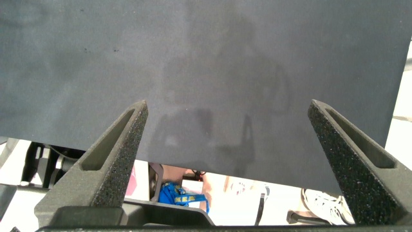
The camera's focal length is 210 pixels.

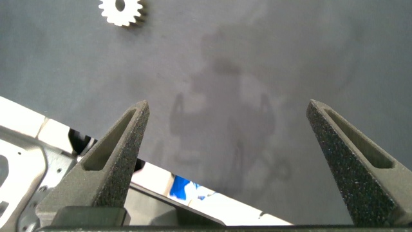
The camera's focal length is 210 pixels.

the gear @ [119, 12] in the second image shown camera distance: 0.216 m
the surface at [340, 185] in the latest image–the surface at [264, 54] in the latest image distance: 0.182 m
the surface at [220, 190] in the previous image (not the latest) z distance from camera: 1.021 m
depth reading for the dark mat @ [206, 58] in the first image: 0.257 m
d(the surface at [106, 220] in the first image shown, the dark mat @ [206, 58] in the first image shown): 0.223 m
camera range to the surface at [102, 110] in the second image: 0.267 m
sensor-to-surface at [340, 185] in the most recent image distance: 0.093 m
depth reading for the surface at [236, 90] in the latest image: 0.255 m
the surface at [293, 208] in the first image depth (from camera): 1.067 m
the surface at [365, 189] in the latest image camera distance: 0.076 m
